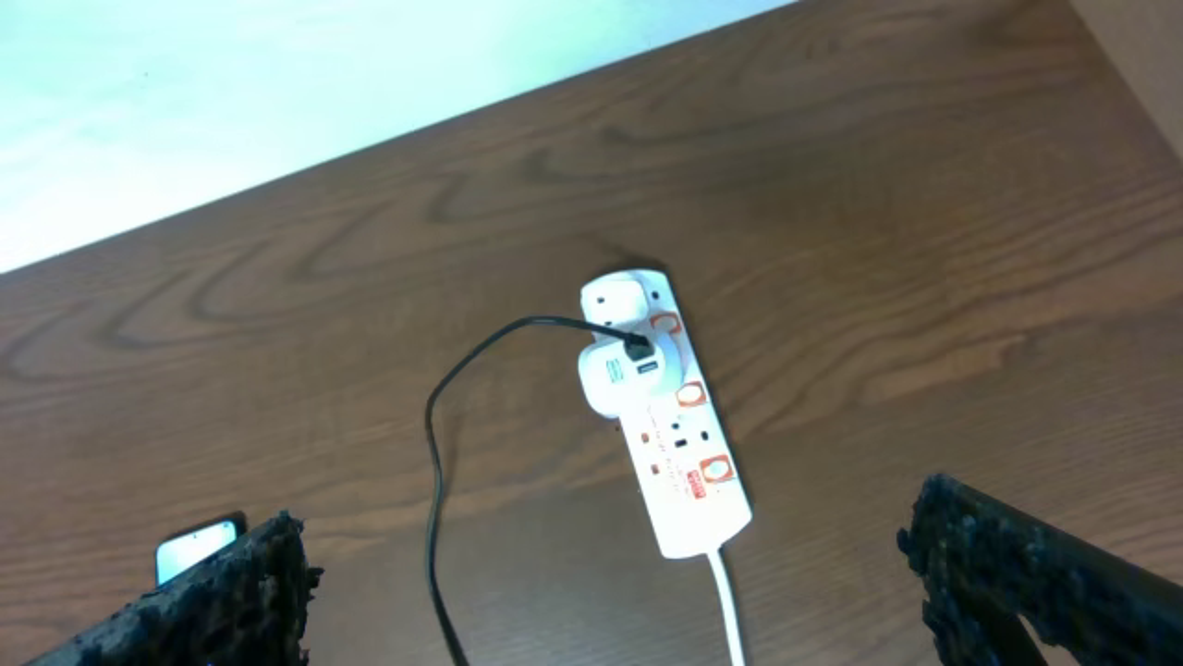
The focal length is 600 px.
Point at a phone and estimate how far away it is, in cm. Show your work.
Pixel: (219, 528)
Edge pixels: (156, 566), (241, 517)
Size in the image = √((241 - 156)² + (566 - 517)²) = 98 px
Real size ≈ 7.4 cm
Depth = focal length · real size / size in the image = 600 · 7.4 / 98 = 45.3 cm
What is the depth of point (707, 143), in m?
0.510
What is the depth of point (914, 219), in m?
0.463
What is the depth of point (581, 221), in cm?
50.8
